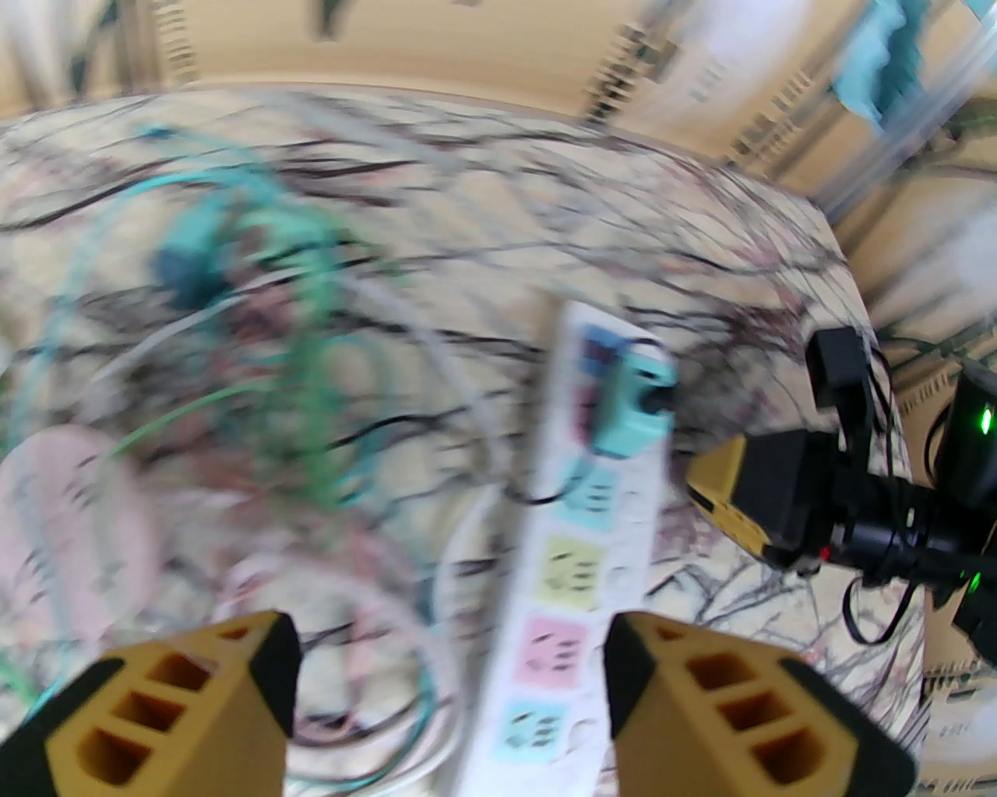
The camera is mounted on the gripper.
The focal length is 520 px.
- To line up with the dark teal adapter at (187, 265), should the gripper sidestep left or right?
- left
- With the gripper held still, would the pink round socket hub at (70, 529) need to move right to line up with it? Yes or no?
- yes
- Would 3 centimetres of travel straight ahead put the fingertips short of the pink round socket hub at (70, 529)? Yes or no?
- yes
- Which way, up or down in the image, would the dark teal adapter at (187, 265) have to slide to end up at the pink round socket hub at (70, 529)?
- down
